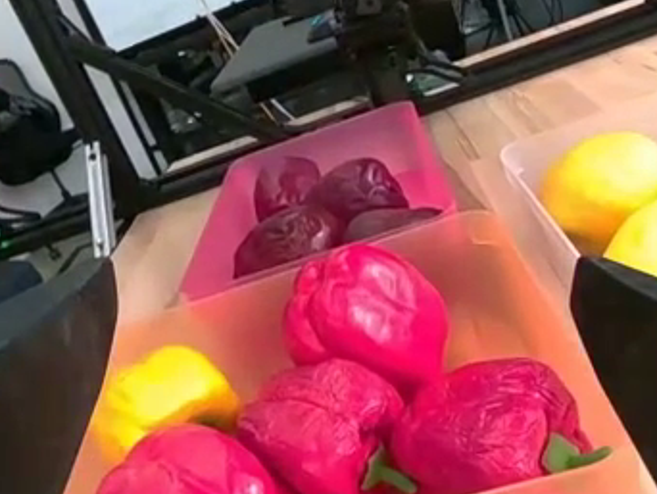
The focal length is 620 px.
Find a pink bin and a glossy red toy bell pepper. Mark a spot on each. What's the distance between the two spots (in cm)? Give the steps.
Pink bin: at (383, 135), depth ≈ 57.6 cm
Glossy red toy bell pepper: at (321, 414), depth ≈ 26.5 cm
Gap in the image plane ≈ 15.7 cm
Depth gap = 57.6 - 26.5 = 31.1 cm
Total distance = √(gap in the image plane² + depth gap²) = √(15.7² + 31.1²) = 34.8 cm
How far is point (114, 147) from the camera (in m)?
0.788
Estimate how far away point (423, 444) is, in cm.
24.6
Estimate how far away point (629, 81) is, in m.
0.606
